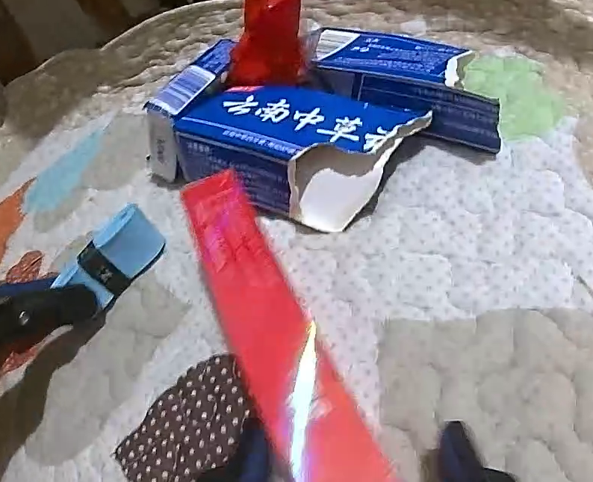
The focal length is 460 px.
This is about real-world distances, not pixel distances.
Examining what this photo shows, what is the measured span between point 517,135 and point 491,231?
5.6 cm

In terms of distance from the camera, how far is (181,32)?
344 millimetres

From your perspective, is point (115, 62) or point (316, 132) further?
point (115, 62)

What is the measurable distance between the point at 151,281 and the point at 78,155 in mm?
185

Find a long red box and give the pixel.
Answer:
(286, 350)

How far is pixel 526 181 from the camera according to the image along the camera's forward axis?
0.173 m

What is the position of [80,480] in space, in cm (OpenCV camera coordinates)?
(-10.0, 10.0, 16.7)

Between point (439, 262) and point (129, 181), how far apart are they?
0.199 meters

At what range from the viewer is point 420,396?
0.140 metres

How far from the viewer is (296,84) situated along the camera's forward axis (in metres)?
0.218

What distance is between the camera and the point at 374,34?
0.230 meters

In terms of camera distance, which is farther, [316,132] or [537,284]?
[316,132]

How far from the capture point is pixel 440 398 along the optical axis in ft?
0.449

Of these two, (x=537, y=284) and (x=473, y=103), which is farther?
(x=473, y=103)

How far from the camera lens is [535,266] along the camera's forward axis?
0.151 metres

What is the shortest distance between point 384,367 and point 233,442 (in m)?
0.061

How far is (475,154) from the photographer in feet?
0.622

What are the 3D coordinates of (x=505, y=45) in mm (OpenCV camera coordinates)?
(122, -125, 242)
